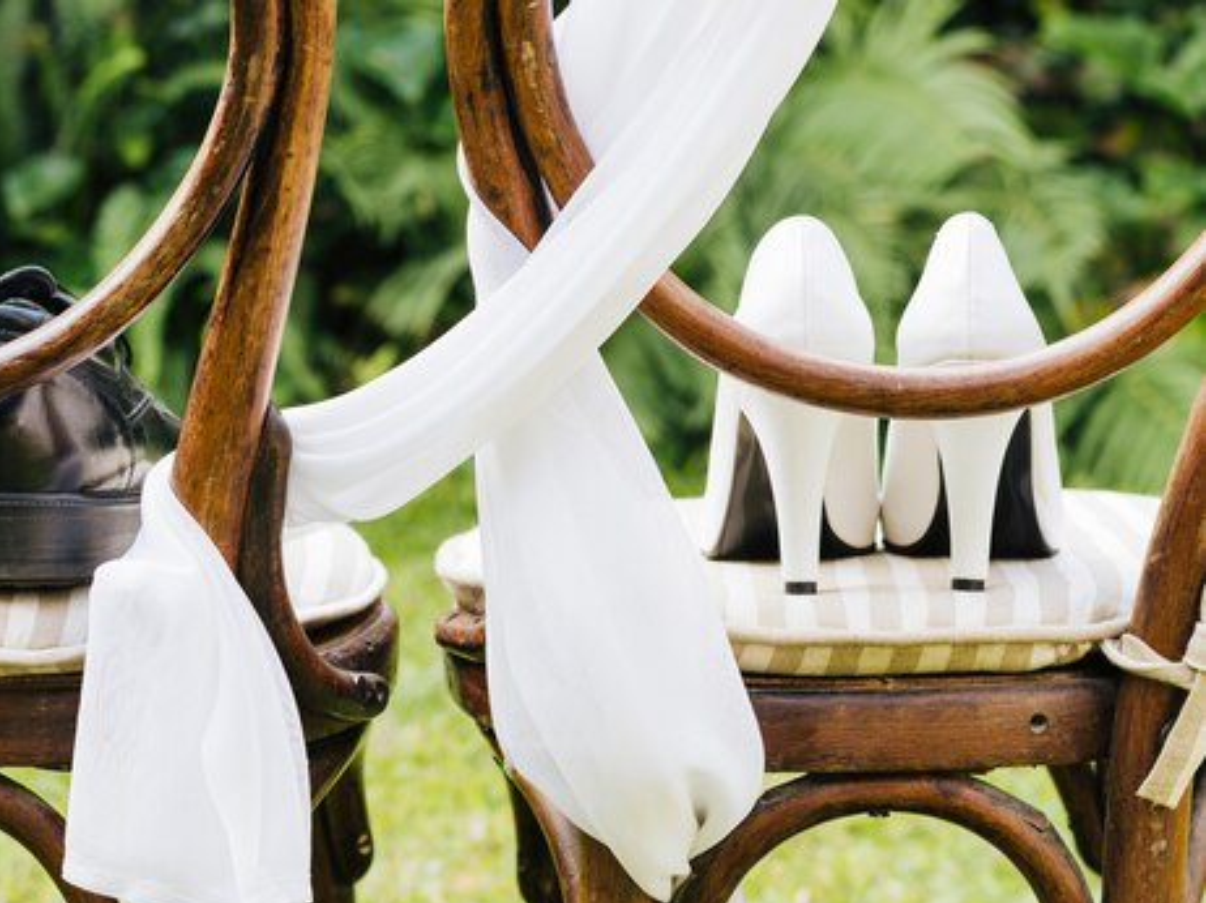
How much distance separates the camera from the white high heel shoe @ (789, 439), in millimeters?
1457 mm.
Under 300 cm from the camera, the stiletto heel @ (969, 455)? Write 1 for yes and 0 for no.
1
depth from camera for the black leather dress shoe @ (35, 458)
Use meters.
1.457 m.
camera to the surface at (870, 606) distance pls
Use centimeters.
144.8 cm.
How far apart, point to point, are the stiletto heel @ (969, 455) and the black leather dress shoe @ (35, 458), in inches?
18.2 in.
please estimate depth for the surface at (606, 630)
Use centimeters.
140.0 cm.
